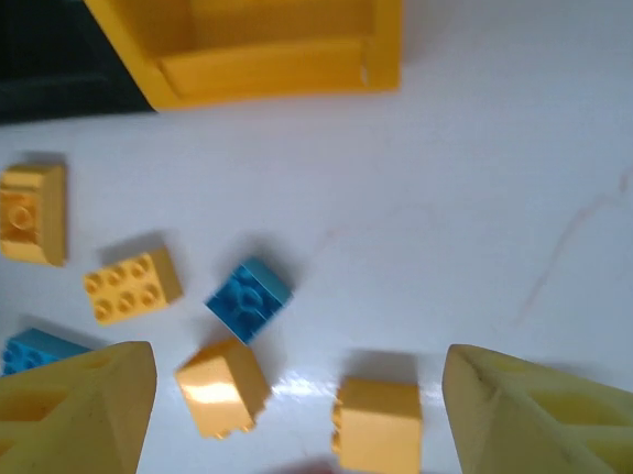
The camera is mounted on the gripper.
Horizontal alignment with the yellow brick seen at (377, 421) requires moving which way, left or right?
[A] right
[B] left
A
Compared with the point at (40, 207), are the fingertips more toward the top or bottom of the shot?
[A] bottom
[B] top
A
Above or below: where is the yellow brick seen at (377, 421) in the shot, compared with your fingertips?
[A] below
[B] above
A
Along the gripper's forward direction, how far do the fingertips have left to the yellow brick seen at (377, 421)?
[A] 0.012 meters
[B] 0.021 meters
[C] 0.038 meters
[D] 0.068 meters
D
